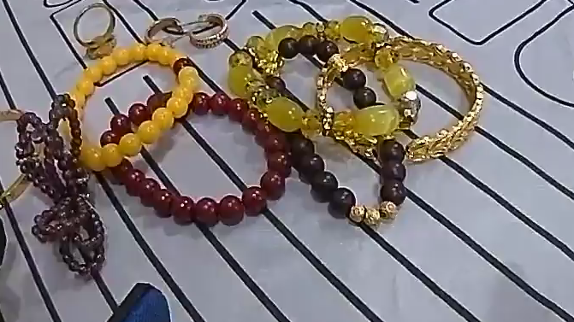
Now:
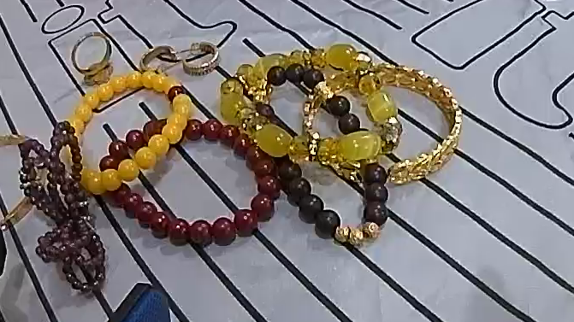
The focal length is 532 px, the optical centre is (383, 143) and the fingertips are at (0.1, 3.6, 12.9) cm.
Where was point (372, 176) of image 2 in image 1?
[389, 153]
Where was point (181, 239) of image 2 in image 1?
[186, 218]
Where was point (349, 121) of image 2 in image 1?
[364, 95]
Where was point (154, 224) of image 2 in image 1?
[157, 202]
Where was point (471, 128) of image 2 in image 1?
[492, 105]
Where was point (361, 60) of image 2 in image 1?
[377, 32]
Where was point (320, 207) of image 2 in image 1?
[334, 184]
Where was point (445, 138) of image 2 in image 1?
[465, 115]
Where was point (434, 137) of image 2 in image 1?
[454, 113]
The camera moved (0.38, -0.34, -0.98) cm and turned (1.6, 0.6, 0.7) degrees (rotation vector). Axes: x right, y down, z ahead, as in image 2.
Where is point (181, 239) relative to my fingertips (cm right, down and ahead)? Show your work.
In image 1: (186, 218)
Lens distortion: too large to triangulate
Depth by eye ≈ 16.3 cm
Right of the camera ≈ -6.6 cm
Down from the camera ≈ 3.2 cm
From the fingertips = (right, down, depth) - fingertips = (-6.6, 3.2, 16.3) - (0.1, 3.6, 12.9) = (-6.7, -0.4, 3.4) cm
Would the fingertips close on that exact spot? no
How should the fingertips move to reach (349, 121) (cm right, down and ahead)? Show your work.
In image 1: (364, 95)
Lens distortion: small
Corrected for the turn = (364, 95) rotated by (-1.6, -0.6, -0.7) degrees = (358, 110)
Disparity in y = 110 - 121 = -11 px
Pixels from centre = 110 - 143 = -33 px
Depth = (focal length × move down - pixels from centre × move ahead) / disparity = (532 × (-0.34) - (-33) × (-0.98)) / (-11) = (-180.88 - 32.34) / (-11) = -213.22 / (-11) = 19.4 cm
Right of the camera = (x - centre x) × depth / focal length = (349 - 383) × 19.4 / 532 = -1.2 cm
Down from the camera = (y - centre y) × depth / focal length = (121 - 143) × 19.4 / 532 = -0.8 cm
From the fingertips = (right, down, depth) - fingertips = (-1.2, -0.8, 19.4) - (0.1, 3.6, 12.9) = (-1.3, -4.4, 6.5) cm
Would the fingertips close on that exact spot? no
